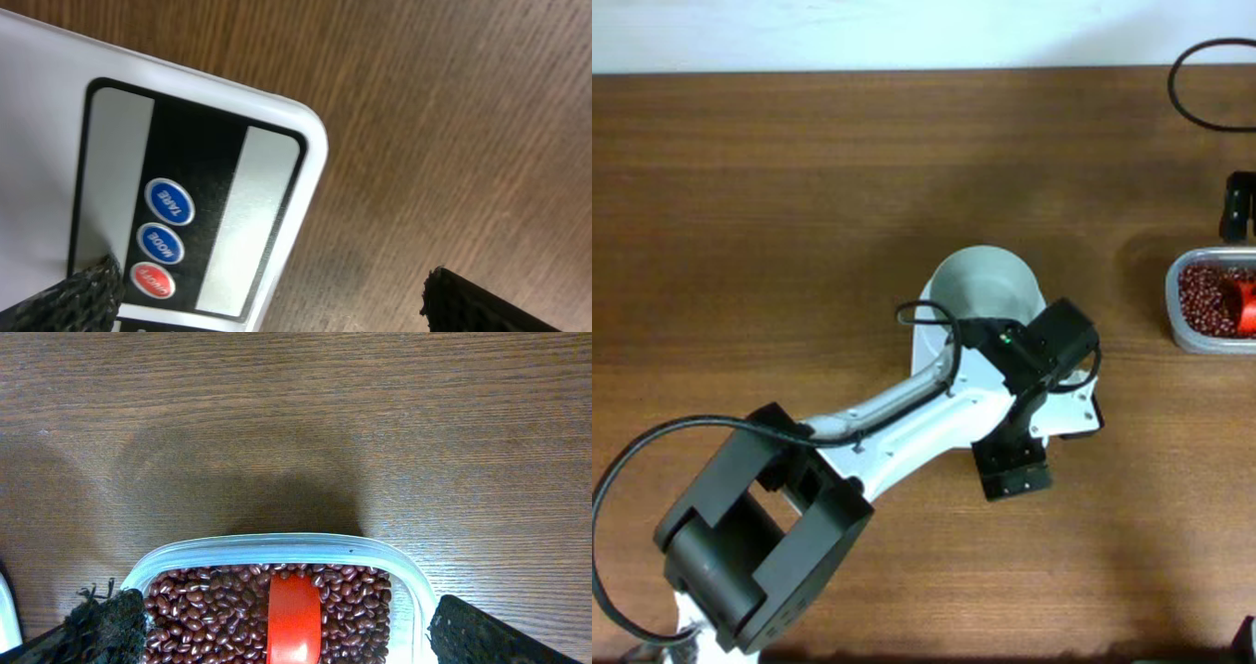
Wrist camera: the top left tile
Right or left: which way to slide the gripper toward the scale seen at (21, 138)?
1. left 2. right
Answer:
1
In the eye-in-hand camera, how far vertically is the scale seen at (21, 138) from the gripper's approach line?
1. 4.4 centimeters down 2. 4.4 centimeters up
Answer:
2
